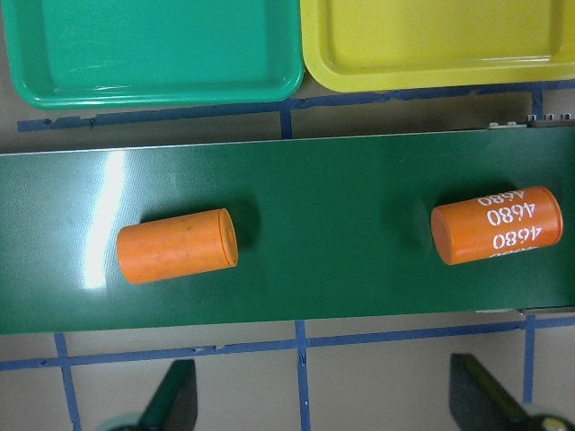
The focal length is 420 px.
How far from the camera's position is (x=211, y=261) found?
30.9 cm

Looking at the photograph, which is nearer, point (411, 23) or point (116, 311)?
point (116, 311)

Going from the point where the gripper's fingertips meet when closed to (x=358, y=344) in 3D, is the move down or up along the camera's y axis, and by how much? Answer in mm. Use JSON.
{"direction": "down", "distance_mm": 77}

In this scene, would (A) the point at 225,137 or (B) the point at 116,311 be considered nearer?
(B) the point at 116,311

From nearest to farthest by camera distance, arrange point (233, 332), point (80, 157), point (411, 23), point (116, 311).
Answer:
point (80, 157), point (116, 311), point (411, 23), point (233, 332)

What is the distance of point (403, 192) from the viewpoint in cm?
33.2

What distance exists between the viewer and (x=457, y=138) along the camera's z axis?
0.33m

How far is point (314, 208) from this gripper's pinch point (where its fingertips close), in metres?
0.18

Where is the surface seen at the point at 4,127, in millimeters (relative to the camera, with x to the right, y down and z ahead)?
(-270, -80, 387)

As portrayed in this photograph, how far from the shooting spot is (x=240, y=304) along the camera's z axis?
0.35m

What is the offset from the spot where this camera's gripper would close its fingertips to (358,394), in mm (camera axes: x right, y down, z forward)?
(59, 134, 282)

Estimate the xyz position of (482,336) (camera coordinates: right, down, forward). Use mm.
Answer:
(197, 129, 432)

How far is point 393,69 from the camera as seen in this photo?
369 mm

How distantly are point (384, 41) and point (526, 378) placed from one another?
379mm

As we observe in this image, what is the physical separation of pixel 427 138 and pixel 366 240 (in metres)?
0.09

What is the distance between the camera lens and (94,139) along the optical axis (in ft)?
1.28

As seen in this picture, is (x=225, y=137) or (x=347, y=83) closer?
(x=347, y=83)

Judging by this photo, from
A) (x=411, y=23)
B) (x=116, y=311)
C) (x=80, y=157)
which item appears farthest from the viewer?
(x=411, y=23)

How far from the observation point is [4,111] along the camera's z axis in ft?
1.26

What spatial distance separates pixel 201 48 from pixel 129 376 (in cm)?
33.8

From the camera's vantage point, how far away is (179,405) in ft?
0.40

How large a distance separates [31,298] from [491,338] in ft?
1.44

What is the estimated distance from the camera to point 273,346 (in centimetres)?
43.0

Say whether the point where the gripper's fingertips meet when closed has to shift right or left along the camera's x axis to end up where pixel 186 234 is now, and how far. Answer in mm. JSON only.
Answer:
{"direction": "left", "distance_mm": 89}

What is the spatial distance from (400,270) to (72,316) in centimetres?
27.6

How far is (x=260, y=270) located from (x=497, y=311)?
0.668ft

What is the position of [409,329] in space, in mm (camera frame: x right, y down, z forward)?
(120, 121, 429)
